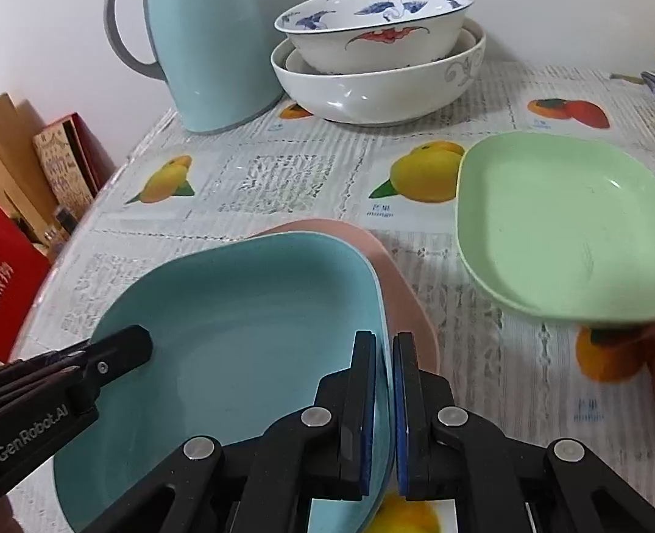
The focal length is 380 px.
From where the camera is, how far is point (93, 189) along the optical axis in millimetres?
643

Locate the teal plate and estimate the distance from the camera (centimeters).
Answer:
(230, 339), 16.7 centimeters

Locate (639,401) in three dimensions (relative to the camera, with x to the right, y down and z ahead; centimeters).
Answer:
(15.0, 7.1, 12.9)

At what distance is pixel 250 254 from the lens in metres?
0.17

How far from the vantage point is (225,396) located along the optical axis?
15.3cm

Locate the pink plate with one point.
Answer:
[405,294]

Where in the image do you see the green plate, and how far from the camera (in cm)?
(563, 228), 20.1 cm

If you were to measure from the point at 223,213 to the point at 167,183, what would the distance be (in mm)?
95

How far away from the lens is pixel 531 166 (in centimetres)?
23.0

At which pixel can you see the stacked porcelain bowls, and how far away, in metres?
(376, 58), 0.246 metres

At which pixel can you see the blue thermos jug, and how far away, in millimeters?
[200, 28], 291 millimeters

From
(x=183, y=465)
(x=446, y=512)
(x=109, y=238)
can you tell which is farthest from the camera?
(x=109, y=238)

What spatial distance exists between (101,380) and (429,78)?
0.881 ft

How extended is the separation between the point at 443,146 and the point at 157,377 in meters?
0.24

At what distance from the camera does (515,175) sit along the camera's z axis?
23.3 cm

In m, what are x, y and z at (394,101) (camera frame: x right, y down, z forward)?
(0.047, -0.121, 0.255)

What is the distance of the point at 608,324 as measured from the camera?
0.471 feet

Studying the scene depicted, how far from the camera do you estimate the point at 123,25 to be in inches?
16.49

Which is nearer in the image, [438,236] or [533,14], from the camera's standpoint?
[438,236]

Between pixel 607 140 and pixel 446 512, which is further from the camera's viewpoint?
pixel 607 140

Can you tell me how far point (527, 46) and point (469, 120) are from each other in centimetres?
18.3

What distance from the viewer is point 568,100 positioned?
0.29 metres
